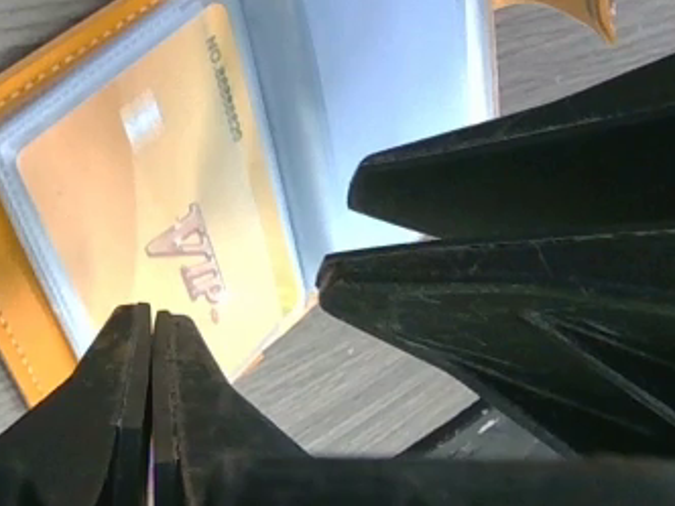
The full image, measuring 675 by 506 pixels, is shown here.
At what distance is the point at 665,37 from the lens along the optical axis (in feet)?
1.194

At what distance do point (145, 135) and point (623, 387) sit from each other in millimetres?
93

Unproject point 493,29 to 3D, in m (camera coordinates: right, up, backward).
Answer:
(0.040, 0.060, -0.245)

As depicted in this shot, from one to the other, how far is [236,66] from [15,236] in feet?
0.189

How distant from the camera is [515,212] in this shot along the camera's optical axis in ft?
0.591

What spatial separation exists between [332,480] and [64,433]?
5.8cm

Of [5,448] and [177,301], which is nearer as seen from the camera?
[5,448]

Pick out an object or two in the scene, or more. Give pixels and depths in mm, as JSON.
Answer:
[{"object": "gold credit card", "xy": [163, 206], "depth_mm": 173}]

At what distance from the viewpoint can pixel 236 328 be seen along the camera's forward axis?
0.206 meters

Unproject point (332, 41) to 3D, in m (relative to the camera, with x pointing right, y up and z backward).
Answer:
(-0.002, 0.046, -0.194)

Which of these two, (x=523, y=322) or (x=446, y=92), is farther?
(x=446, y=92)

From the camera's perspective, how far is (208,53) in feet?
0.559

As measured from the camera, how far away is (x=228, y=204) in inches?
7.40

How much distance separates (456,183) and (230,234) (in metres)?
0.049

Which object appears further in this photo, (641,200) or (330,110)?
(330,110)

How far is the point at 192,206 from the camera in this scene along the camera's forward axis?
0.179 m

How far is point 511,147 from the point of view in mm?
167

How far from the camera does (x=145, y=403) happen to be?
3.85 inches
